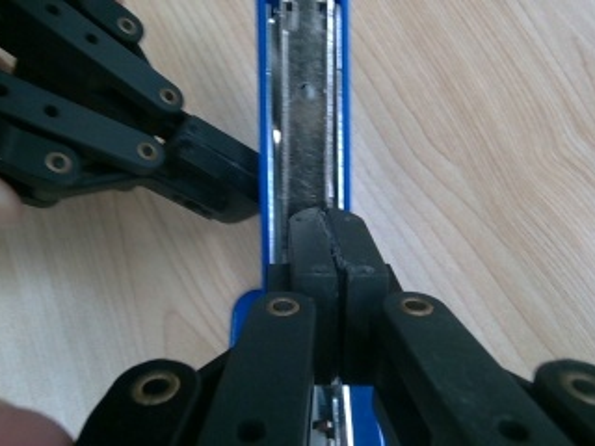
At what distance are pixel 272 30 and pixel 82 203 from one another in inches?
4.18

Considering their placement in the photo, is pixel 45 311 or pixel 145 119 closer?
pixel 145 119

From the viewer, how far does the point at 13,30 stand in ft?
0.32

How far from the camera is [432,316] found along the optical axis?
6.8cm

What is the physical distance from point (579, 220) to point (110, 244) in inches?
7.48

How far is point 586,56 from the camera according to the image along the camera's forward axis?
198mm

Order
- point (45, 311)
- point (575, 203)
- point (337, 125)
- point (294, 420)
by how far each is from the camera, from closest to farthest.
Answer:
point (294, 420), point (337, 125), point (45, 311), point (575, 203)

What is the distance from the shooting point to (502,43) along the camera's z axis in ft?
0.65

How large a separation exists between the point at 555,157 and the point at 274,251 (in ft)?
0.48

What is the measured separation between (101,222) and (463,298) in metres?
0.14

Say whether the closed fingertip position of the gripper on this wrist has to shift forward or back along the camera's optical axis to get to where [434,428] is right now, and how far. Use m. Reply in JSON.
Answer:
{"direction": "back", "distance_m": 0.060}

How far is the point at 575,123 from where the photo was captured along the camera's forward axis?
18.5 centimetres

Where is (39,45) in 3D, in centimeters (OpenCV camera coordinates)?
(-6.6, -4.5, 10.1)

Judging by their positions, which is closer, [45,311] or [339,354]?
[339,354]

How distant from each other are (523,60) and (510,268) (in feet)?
0.35

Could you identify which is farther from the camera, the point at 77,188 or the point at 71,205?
the point at 71,205

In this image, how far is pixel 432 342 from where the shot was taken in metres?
0.06

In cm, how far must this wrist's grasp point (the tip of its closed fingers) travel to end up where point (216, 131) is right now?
4.8

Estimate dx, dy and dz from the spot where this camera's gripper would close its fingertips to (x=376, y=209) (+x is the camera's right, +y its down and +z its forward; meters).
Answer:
(0.025, -0.014, 0.053)

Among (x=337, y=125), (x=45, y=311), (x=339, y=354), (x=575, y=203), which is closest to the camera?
(x=339, y=354)

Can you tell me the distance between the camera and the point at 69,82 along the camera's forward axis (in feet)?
0.36

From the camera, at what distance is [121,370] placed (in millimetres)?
139

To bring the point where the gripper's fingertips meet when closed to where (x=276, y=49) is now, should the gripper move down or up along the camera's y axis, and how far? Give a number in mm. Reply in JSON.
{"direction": "up", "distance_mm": 51}

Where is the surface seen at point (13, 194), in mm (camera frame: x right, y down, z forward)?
(-66, -7, 91)

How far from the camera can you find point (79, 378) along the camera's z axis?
13.7 centimetres

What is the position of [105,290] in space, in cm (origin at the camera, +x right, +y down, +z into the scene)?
(-7.1, 2.5, 14.8)

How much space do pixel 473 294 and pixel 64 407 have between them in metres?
0.15
